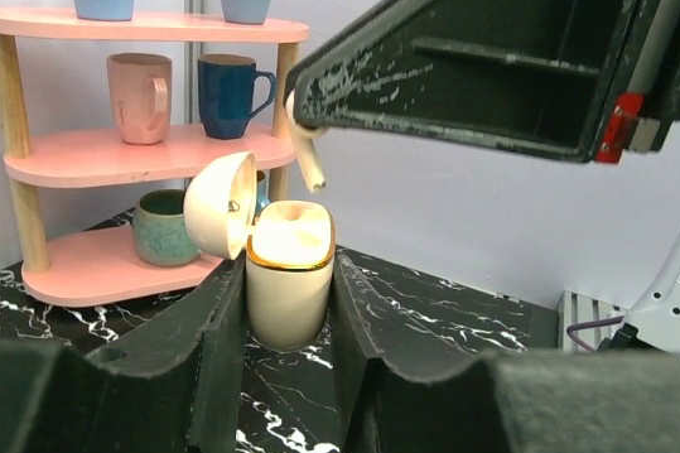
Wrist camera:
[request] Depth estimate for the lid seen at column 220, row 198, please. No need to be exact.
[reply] 12 cm
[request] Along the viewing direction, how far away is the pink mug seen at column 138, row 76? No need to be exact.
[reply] 61 cm
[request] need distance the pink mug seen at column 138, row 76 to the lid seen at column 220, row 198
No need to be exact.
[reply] 55 cm
